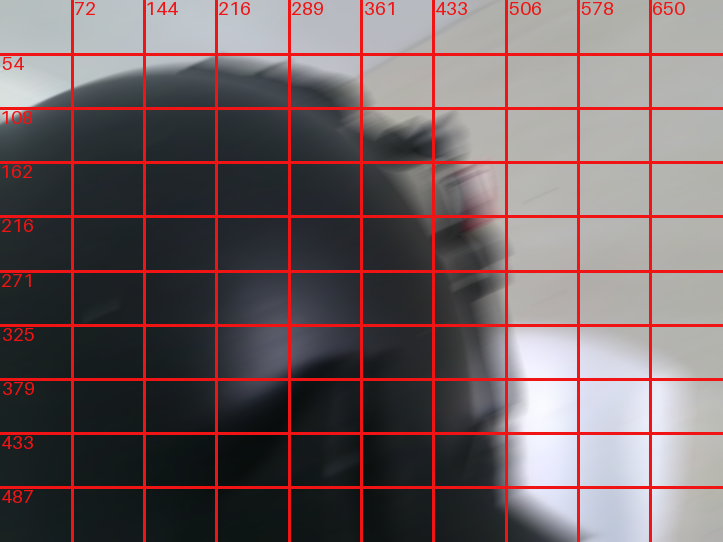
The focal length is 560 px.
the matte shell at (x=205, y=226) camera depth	4.2 inches.
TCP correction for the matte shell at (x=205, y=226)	Left by 1.1 inches, up by 1.5 inches.
